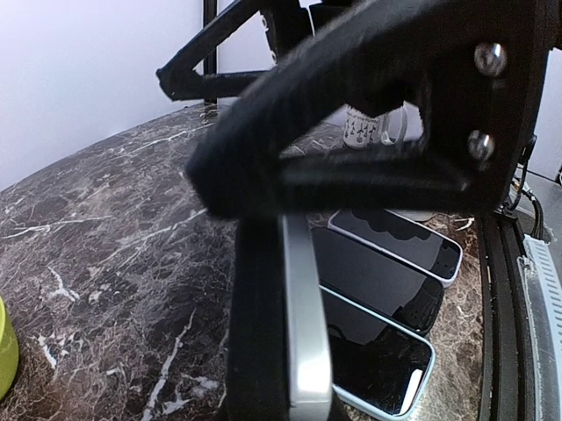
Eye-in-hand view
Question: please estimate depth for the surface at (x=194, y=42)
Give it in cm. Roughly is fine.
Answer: 12 centimeters or so.

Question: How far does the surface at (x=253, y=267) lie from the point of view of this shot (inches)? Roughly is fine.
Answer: Approximately 3 inches.

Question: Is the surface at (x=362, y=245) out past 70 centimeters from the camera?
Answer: No

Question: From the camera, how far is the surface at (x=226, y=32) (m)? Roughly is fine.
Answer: About 0.12 meters from the camera.

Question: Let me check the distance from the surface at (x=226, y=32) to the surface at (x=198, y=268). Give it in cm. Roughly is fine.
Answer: ~21 centimeters

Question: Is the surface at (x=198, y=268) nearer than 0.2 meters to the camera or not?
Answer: No

